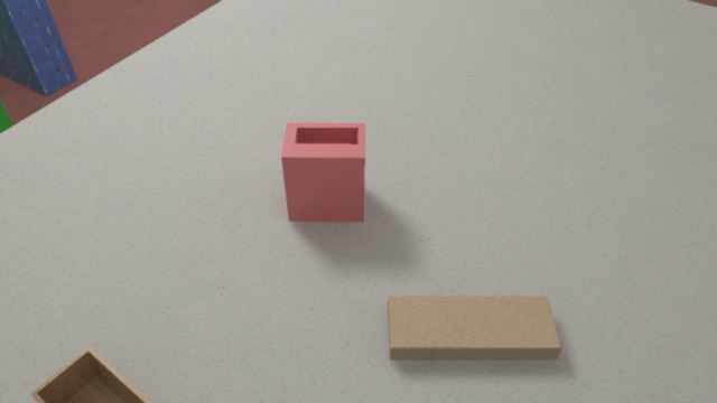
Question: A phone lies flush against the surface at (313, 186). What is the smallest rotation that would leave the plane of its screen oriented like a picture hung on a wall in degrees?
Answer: ~0°

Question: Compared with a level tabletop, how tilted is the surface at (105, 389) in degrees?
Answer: ~0°

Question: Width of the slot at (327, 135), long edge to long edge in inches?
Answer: ~0.9 inches

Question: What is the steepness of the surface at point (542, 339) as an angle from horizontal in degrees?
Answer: ~0°

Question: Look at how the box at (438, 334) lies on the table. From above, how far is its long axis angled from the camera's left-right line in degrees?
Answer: ~0°

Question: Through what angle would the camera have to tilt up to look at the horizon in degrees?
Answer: ~46°

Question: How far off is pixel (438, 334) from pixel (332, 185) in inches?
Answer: ~6.2 inches

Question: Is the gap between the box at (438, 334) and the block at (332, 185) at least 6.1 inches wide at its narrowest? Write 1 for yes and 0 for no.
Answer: 0

